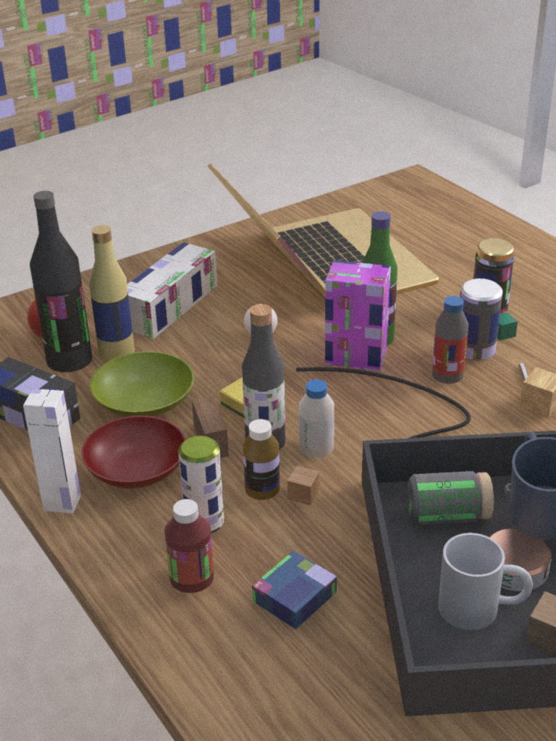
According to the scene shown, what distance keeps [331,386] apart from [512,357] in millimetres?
310

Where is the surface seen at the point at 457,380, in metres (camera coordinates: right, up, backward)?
(0.286, -0.016, -1.734)

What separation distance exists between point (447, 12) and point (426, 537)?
3.527 meters

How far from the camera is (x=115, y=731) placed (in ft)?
7.004

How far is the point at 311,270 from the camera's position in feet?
6.607

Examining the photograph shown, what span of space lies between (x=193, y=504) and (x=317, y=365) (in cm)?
50.9

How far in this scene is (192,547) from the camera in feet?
4.376

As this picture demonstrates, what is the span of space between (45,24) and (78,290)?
9.624ft

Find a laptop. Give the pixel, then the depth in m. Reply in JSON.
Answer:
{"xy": [333, 244], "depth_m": 2.091}

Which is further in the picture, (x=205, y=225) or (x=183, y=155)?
(x=183, y=155)

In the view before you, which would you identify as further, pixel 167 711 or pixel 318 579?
pixel 318 579

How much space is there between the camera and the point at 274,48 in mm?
5073

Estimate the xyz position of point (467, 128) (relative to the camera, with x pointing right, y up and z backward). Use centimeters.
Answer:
(78.8, 100.8, -452.6)

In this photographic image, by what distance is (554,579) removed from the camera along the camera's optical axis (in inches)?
54.39

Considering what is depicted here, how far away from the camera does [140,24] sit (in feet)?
14.999

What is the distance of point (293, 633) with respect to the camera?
1.321 metres

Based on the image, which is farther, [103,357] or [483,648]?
[103,357]

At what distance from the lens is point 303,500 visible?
4.947 feet
